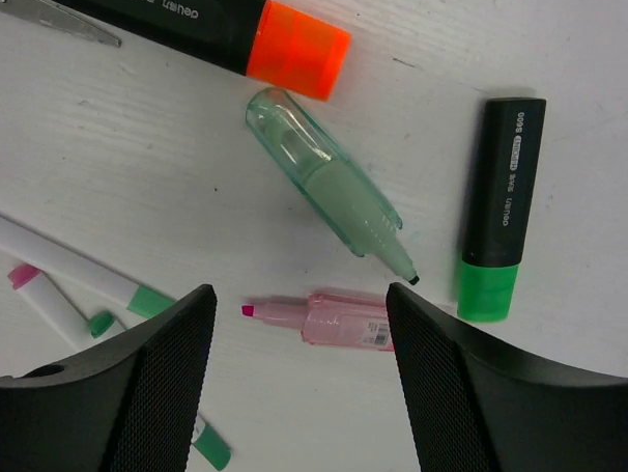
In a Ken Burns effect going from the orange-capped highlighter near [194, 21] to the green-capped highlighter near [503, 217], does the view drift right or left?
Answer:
right
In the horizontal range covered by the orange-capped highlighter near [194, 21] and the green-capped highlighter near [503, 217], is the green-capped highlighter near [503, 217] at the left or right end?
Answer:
right
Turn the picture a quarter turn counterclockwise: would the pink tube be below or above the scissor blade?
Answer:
above
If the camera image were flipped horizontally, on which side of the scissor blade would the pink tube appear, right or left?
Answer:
left
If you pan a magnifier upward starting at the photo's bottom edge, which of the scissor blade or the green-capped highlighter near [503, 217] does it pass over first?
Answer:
the green-capped highlighter
